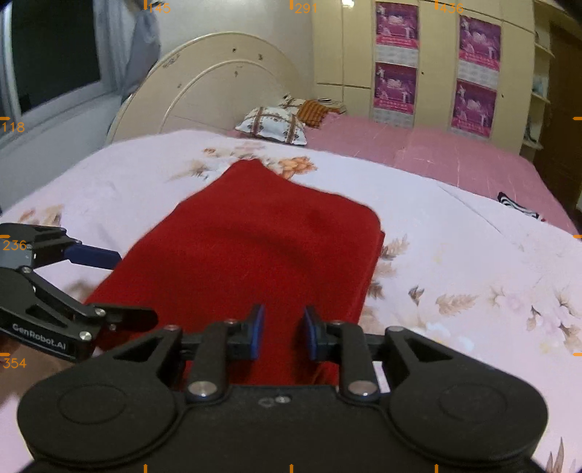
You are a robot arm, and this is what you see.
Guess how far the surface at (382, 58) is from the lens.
184.3 centimetres.
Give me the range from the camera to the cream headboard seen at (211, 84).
126.7 centimetres.
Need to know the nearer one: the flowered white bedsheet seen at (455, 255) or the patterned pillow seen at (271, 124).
The flowered white bedsheet.
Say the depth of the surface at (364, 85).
209.2 centimetres.
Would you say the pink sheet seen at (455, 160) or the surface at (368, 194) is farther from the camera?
The pink sheet seen at (455, 160).
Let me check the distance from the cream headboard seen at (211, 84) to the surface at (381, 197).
135.4 centimetres.
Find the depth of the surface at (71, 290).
25.0 centimetres.
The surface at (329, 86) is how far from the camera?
225.6 centimetres.
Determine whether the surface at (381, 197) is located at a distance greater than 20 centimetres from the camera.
Yes.
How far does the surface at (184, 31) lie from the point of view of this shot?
100.2 centimetres.
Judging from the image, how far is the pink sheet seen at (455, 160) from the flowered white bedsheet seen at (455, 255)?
110.3 centimetres.
